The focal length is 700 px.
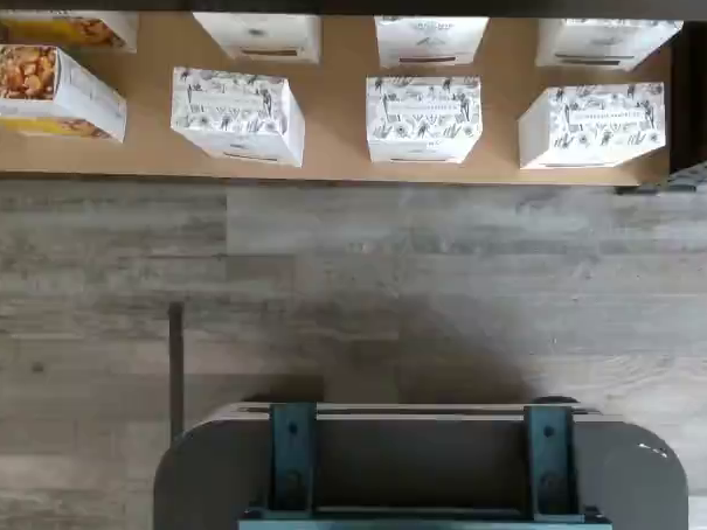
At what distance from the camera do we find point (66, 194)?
1.020 metres

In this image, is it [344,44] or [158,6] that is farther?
[344,44]

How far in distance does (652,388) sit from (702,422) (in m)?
0.083

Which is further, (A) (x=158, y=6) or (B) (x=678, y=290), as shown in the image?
(B) (x=678, y=290)

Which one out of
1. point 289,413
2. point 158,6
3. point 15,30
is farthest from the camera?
point 15,30

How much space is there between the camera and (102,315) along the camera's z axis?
1.017 meters

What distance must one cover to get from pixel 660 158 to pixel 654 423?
366 millimetres

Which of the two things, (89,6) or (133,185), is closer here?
(89,6)

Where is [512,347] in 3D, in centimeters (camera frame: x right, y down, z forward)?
(22.4, 11.6, 98.6)

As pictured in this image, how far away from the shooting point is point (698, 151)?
83.0 centimetres

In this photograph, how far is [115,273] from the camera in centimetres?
101.6

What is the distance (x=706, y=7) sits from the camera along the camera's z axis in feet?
1.060

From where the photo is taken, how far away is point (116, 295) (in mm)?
1016

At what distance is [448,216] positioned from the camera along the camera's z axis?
0.990m

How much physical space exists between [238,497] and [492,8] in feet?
1.699

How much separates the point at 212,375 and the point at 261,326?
0.099 metres

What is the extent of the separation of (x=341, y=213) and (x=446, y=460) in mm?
434

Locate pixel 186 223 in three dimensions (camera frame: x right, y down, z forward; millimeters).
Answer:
(-238, -59, 1011)

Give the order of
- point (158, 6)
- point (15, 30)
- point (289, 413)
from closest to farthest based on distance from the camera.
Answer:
point (158, 6), point (289, 413), point (15, 30)

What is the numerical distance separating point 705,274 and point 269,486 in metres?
0.674

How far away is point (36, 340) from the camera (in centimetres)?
102.3

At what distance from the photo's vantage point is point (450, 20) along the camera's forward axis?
0.726m

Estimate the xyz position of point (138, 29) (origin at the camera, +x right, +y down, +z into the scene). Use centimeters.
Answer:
(-27.9, -30.5, 93.2)
